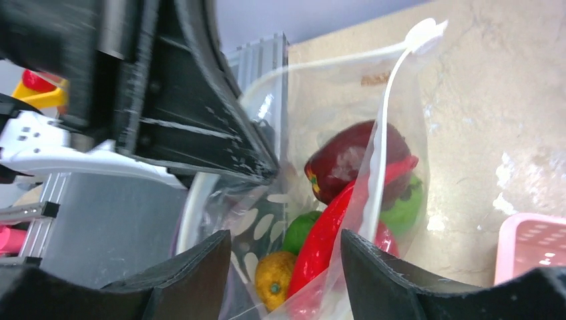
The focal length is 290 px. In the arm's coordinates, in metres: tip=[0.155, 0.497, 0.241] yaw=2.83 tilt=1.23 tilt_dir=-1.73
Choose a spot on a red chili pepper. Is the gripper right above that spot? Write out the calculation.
Red chili pepper: pixel (313, 259)
Going straight down, the gripper lands at: (323, 256)
Error right in the picture ≈ -0.008 m
Error up in the picture ≈ -0.002 m
Picture right, in the arm's axes = (cos(yaw), sin(yaw)) = (cos(2.83), sin(2.83)) = (-0.952, 0.307)
Picture up, in the arm's axes = (-sin(yaw), cos(yaw)) = (-0.307, -0.952)
Move = error right × picture right + error up × picture up = -0.008 × (-0.952, 0.307) + (-0.002) × (-0.307, -0.952) = (0.008, -0.001) m
Goal = tip + move = (0.155, 0.497) + (0.008, -0.001) = (0.163, 0.496) m
Length of the move = √(0.008² + (-0.001)²) = 0.008 m
Lined up (within 0.02 m)? 0.008 < 0.02, so yes
